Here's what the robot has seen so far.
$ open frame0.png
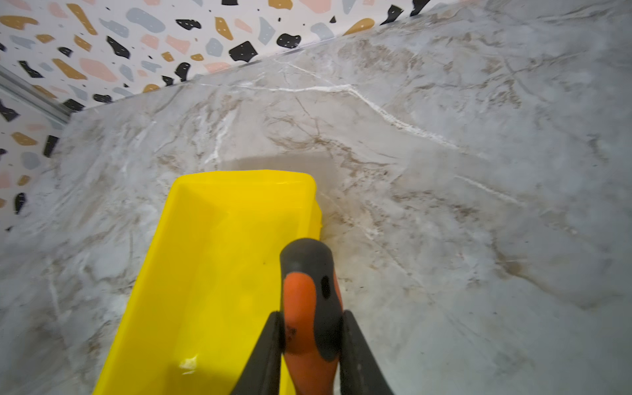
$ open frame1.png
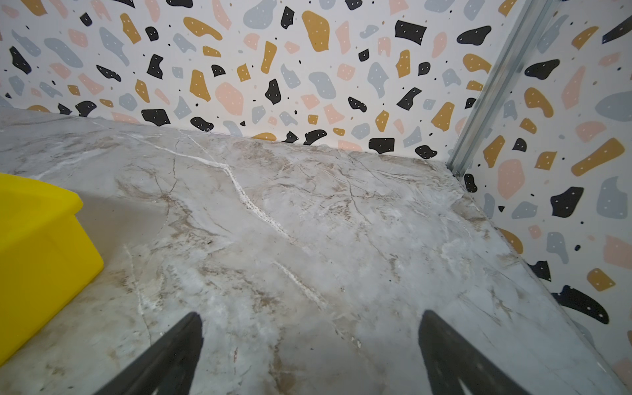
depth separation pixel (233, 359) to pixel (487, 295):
7cm
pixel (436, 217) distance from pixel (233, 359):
30cm
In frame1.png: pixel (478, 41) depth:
39cm
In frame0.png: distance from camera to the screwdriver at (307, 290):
8cm
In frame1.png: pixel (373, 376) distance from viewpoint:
17cm
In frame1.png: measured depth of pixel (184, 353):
8cm
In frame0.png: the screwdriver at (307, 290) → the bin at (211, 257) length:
26cm
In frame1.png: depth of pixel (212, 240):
25cm
